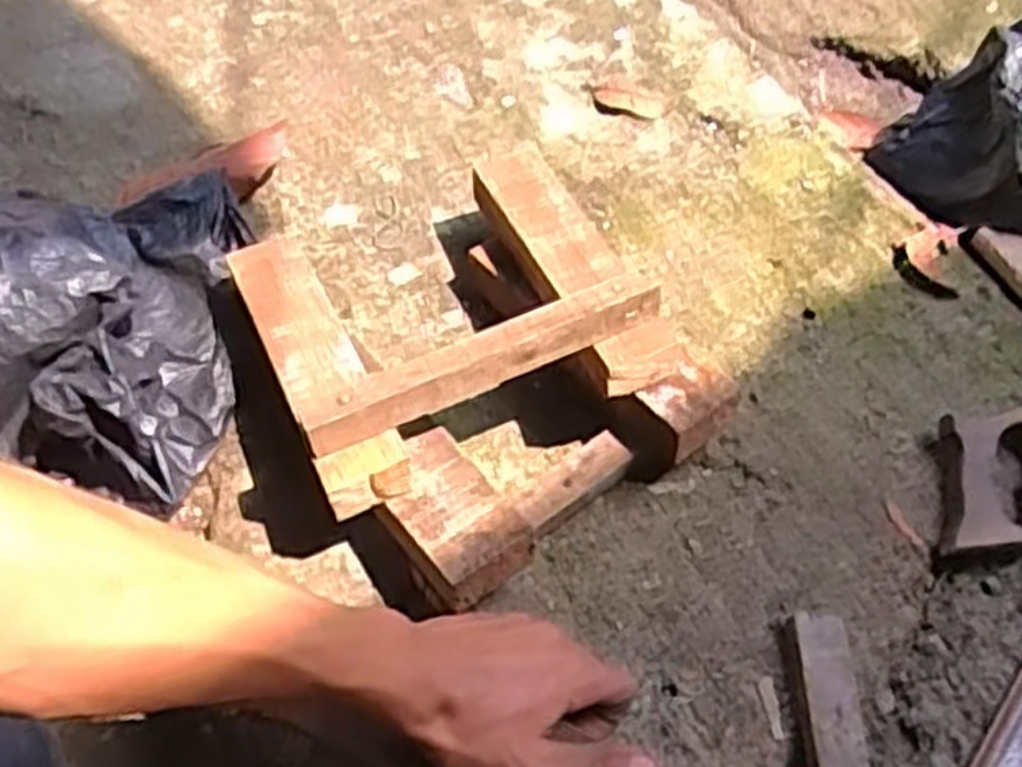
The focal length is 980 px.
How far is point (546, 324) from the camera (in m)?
0.60
